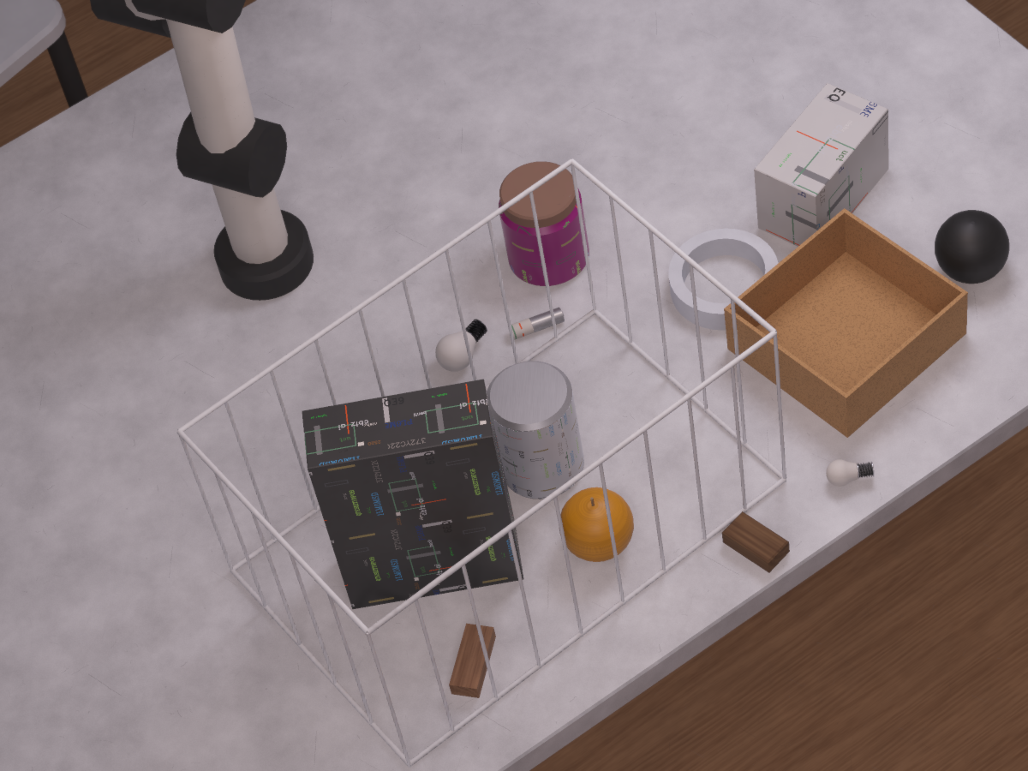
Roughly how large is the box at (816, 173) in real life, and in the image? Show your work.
Physical size ≈ 15.3 cm
Opposite edges: (768, 232), (876, 104)
Size in the image = sqrt((876 - 768)^2 + (232 - 104)^2) = 167 px
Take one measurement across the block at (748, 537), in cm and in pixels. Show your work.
Physical size ≈ 5.3 cm
Opposite edges: (730, 525), (781, 559)
Size in the image = sqrt((781 - 730)^2 + (559 - 525)^2) = 61 px
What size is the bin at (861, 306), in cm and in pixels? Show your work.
Physical size ≈ 16.5 cm
Opposite edges: (780, 378), (917, 258)
Size in the image = sqrt((917 - 780)^2 + (378 - 258)^2) = 182 px
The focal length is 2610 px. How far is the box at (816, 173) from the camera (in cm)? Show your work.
Depth = focal length * physical size / size in the image = 2610 * 15.3 / 167 = 239.1 cm
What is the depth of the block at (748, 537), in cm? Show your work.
Depth = focal length * physical size / size in the image = 2610 * 5.3 / 61 = 226.8 cm
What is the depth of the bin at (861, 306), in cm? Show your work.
Depth = focal length * physical size / size in the image = 2610 * 16.5 / 182 = 236.6 cm
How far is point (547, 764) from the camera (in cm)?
305.8
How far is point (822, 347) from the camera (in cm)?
233.4
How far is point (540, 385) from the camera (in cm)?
221.1
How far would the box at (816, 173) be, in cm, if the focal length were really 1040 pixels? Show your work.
Depth = focal length * physical size / size in the image = 1040 * 15.3 / 167 = 95.3 cm
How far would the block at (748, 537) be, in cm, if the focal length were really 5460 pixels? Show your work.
Depth = focal length * physical size / size in the image = 5460 * 5.3 / 61 = 474.4 cm
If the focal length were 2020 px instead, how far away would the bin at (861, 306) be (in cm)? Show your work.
Depth = focal length * physical size / size in the image = 2020 * 16.5 / 182 = 183.1 cm
